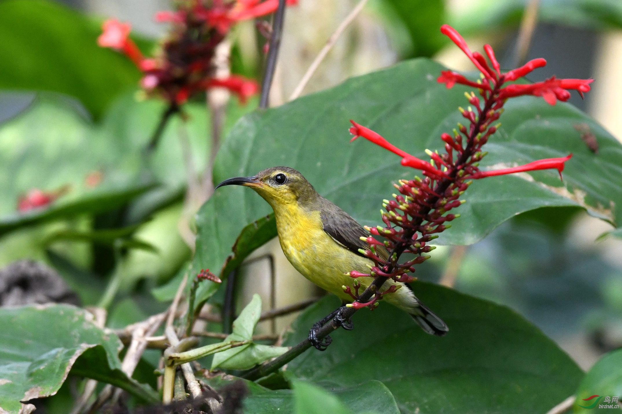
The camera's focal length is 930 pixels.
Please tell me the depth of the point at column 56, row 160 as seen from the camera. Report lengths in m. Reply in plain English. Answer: It's 0.60 metres away.
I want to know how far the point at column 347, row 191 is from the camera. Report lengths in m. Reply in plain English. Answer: It's 0.40 metres away.
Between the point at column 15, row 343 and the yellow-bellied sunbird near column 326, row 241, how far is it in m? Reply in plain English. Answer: It comes to 0.13 metres.
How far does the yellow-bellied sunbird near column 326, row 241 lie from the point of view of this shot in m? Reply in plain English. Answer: Estimated at 0.40 metres.
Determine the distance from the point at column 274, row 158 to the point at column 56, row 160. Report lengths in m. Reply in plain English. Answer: ~0.24 metres
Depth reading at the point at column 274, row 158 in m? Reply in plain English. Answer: 0.42 metres or so.
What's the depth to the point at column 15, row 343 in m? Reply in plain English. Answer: Roughly 0.38 metres from the viewpoint.
